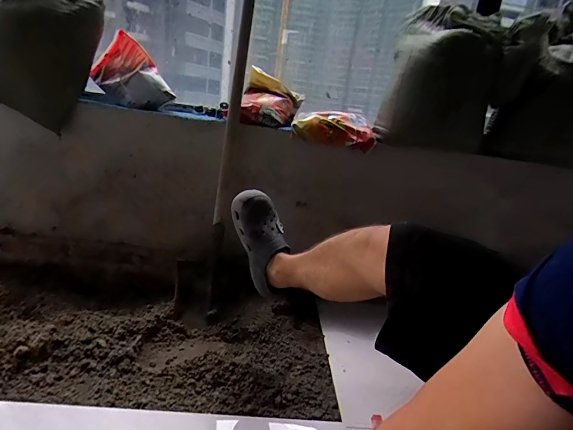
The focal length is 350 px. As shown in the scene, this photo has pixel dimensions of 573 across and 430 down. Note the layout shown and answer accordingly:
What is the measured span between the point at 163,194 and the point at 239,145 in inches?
11.71

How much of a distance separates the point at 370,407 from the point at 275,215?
50.1cm

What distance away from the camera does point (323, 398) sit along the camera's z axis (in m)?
0.82

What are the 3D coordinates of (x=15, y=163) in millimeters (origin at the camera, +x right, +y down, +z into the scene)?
(-824, -155, 1062)

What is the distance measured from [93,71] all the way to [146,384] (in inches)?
36.77

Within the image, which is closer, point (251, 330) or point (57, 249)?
point (251, 330)

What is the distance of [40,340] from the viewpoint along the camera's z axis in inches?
32.77

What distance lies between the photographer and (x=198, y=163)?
1.06 m

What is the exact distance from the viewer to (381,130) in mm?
1067

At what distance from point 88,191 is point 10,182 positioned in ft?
0.75

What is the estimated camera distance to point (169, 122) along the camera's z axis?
101.6cm

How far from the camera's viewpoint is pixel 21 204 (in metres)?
1.08

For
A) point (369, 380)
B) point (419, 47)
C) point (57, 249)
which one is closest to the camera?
point (369, 380)

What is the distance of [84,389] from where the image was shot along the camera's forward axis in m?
0.78

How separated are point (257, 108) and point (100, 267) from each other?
763 millimetres

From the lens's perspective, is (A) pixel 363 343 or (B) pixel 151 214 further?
(B) pixel 151 214

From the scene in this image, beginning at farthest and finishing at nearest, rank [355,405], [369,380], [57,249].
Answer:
1. [57,249]
2. [369,380]
3. [355,405]

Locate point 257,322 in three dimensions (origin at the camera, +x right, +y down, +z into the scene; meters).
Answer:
(-0.082, 0.309, 0.999)

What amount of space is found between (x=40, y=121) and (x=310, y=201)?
2.670 feet

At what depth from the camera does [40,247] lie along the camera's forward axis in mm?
1164

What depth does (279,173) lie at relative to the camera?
1.10m

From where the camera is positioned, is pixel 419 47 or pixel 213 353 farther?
pixel 419 47

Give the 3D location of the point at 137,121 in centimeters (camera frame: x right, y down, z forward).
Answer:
(-43.4, -27.3, 101.6)
